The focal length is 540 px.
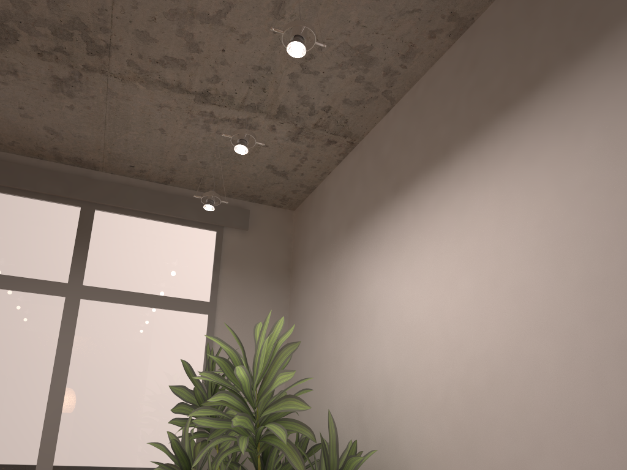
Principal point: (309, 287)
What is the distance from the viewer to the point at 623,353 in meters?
1.56

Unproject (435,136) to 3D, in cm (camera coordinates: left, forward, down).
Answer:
(-62, 269, -75)

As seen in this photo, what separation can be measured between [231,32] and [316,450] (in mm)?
2414

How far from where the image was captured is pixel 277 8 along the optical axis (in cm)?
248

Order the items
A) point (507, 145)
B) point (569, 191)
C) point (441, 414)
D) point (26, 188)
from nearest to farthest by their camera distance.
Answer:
point (569, 191)
point (507, 145)
point (441, 414)
point (26, 188)

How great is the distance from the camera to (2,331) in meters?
3.62

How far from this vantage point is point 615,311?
1.60 meters

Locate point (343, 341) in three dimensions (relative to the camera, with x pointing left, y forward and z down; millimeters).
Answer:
(-209, 3360, 338)

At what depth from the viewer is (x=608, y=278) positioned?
5.37 feet

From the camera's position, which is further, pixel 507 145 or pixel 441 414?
pixel 441 414

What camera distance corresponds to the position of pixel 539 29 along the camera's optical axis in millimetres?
2081

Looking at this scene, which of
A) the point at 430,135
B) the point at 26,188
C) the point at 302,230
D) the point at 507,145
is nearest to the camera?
the point at 507,145

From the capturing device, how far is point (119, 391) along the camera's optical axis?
150 inches

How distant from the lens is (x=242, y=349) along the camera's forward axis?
101 inches

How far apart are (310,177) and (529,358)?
2.54 m

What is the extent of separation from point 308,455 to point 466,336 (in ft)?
5.10

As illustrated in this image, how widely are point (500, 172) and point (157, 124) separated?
7.36 ft

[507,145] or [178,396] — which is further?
[178,396]

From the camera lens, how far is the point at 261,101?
10.4 ft

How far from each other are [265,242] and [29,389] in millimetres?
2047

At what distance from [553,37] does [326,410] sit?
2388mm

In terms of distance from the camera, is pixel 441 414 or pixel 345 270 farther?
pixel 345 270

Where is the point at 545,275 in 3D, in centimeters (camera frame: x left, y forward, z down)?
(-82, 188, -4)
